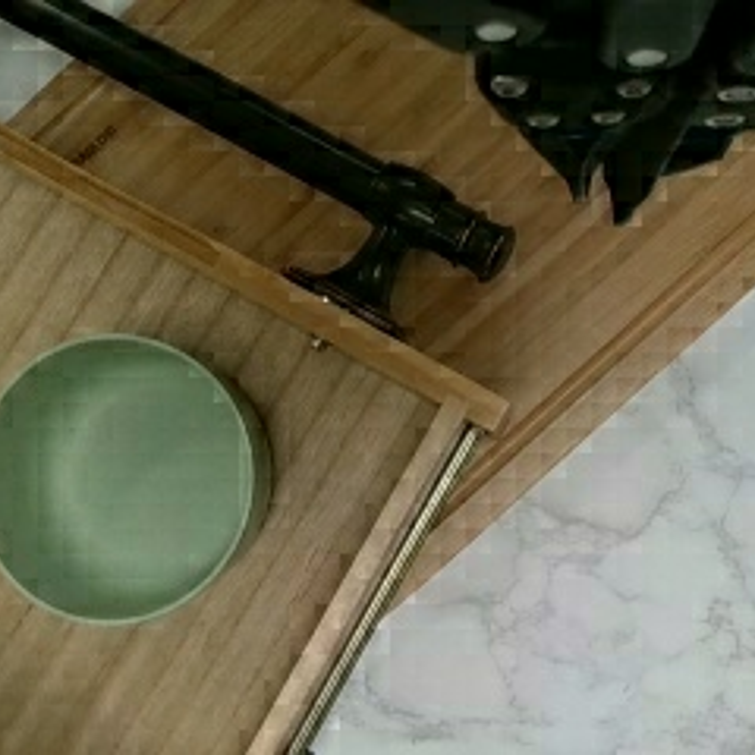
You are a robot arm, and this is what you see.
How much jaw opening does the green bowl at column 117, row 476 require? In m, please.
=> 0.115 meters.
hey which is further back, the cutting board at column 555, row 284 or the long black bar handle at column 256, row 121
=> The cutting board.
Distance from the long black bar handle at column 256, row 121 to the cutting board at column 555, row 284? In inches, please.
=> 5.9 inches.
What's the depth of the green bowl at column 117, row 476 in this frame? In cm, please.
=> 43.0 centimeters.
